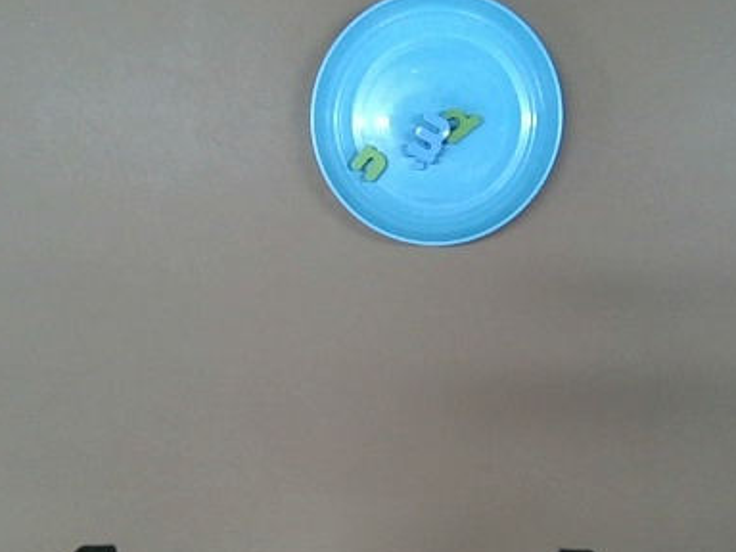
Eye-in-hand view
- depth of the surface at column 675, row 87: 60.3 centimeters
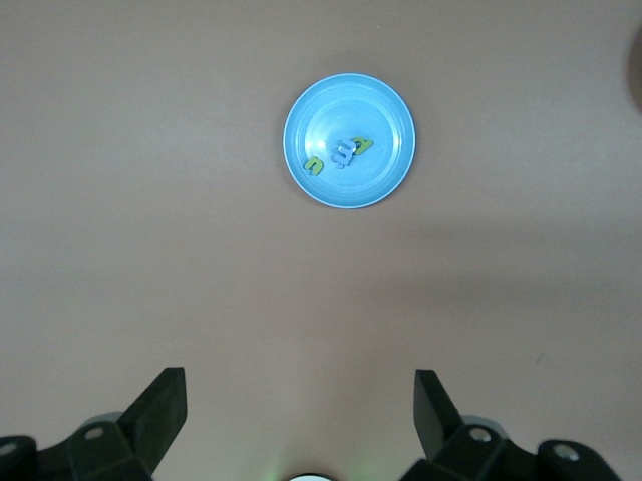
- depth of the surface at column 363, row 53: 58.8 centimeters
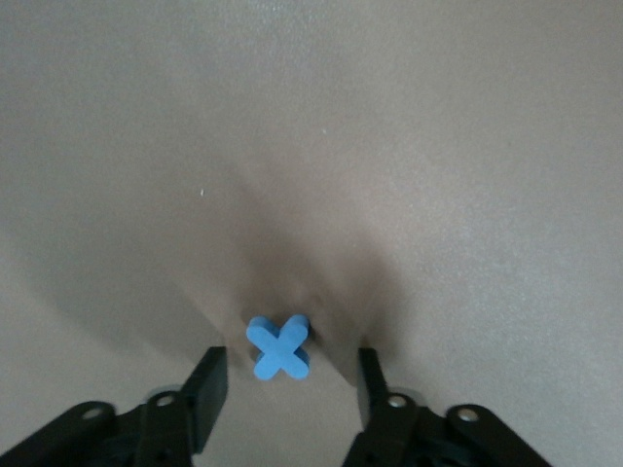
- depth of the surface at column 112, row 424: 10.6 centimeters
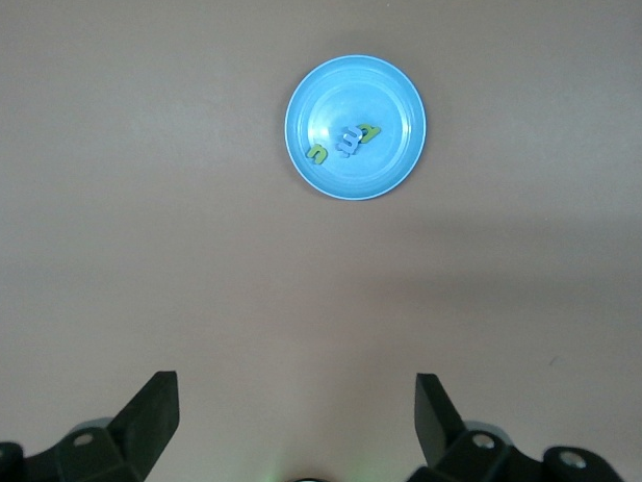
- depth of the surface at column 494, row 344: 64.5 centimeters
